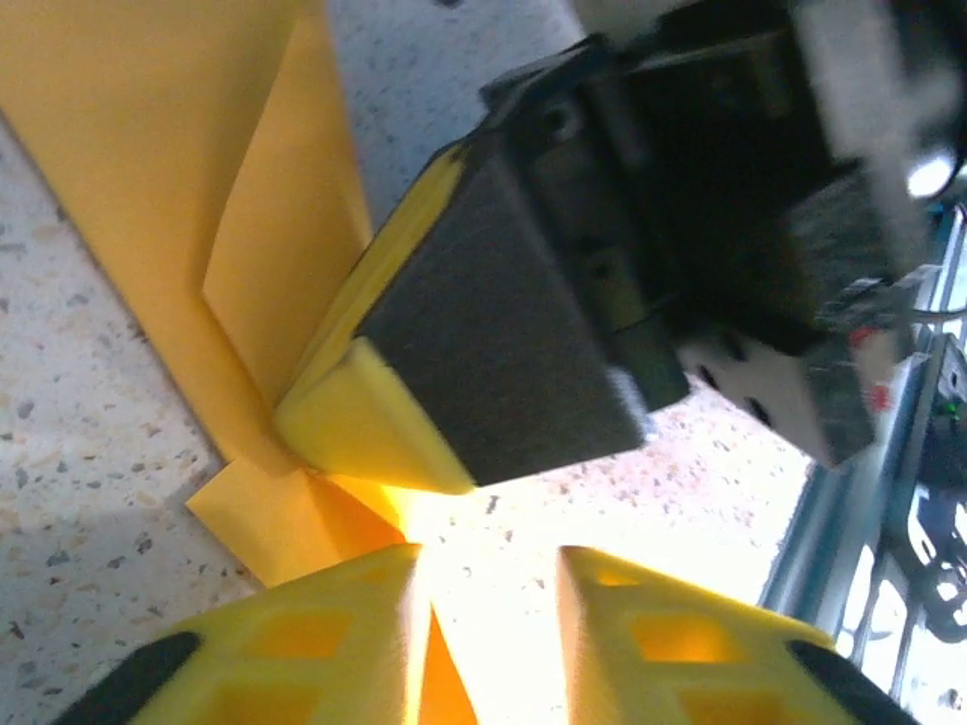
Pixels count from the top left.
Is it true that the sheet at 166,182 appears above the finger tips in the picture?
Yes.
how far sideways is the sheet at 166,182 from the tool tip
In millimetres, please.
Looks like 70mm left.
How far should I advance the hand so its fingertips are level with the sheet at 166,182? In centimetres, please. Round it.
6cm ahead.
